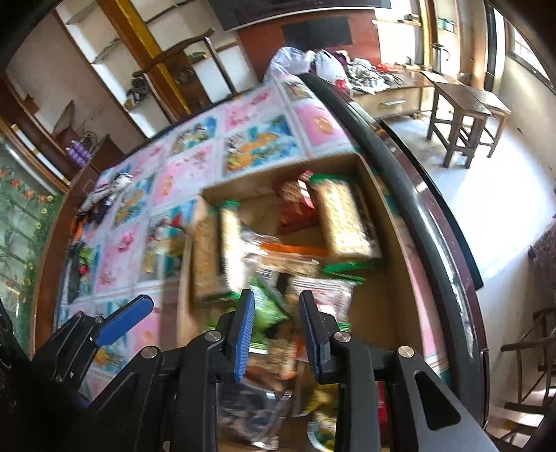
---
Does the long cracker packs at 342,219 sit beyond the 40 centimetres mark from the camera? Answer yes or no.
No.
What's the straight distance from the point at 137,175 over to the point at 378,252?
The direct distance between the point at 137,175 and the point at 378,252 works out to 55.6 centimetres.
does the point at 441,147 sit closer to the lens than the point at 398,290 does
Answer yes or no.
No.
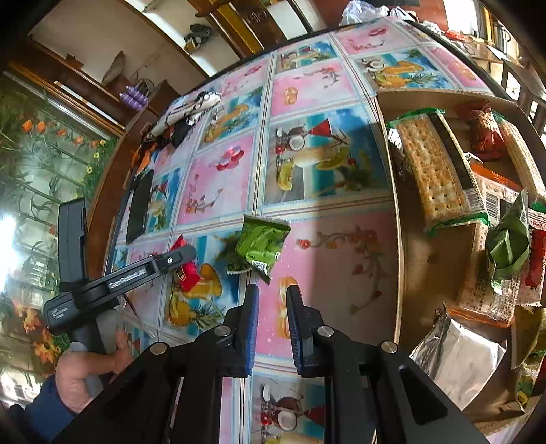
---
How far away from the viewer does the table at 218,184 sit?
Measured from the camera, the table at 218,184 is 27.1 centimetres away.
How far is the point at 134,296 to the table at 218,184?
The table at 218,184 lies at a distance from the point at 134,296 of about 24.5 centimetres.
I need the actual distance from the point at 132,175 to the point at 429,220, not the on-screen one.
The segment joining the point at 132,175 and the point at 429,220 has a length of 61.4 centimetres.
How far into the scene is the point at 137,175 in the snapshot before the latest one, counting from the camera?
The camera is separated from the point at 137,175 in the snapshot before the latest one by 45.2 centimetres.
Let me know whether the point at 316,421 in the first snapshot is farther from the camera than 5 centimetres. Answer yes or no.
Yes.
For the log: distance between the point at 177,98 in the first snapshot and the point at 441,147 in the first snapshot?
Going straight from the point at 177,98 in the first snapshot to the point at 441,147 in the first snapshot covers 190.8 centimetres.
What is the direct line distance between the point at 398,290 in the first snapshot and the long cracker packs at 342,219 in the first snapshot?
The segment joining the point at 398,290 in the first snapshot and the long cracker packs at 342,219 in the first snapshot has a length of 8.1 centimetres.
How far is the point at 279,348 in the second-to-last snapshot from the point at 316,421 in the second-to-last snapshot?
In the real scene, the point at 279,348 in the second-to-last snapshot and the point at 316,421 in the second-to-last snapshot are separated by 7.1 centimetres, point to point.
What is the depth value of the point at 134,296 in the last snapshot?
The range from the camera to the point at 134,296 in the last snapshot is 30.2 centimetres.
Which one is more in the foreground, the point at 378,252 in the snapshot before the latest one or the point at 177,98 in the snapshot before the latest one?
Comparing the point at 378,252 in the snapshot before the latest one and the point at 177,98 in the snapshot before the latest one, the smaller distance from the camera belongs to the point at 378,252 in the snapshot before the latest one.
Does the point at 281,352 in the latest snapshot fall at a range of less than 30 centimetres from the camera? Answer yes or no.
Yes.
